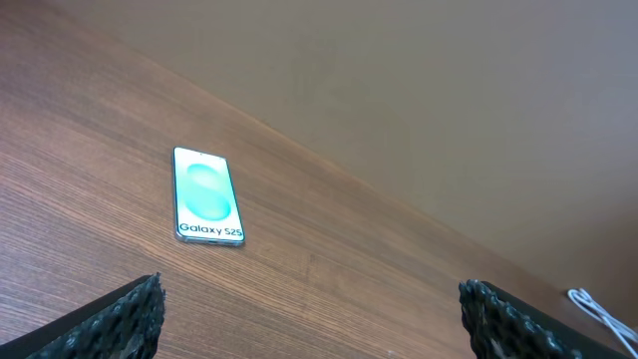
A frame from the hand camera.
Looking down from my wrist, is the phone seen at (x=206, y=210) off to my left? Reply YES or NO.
YES.
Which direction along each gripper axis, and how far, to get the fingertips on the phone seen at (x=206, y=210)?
119mm to the left, then 106mm down, then 221mm forward.
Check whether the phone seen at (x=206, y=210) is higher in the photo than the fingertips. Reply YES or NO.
YES.
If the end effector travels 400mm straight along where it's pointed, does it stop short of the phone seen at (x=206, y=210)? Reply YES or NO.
NO.
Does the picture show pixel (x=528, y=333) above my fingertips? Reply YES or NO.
NO.
